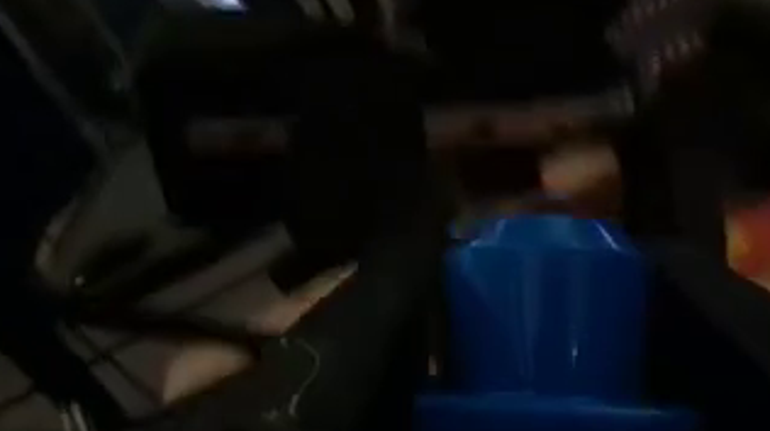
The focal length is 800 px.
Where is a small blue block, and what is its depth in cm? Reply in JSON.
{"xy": [542, 332], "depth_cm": 8.8}
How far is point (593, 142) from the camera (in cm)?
21.1
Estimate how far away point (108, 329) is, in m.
0.75
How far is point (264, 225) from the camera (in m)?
0.21
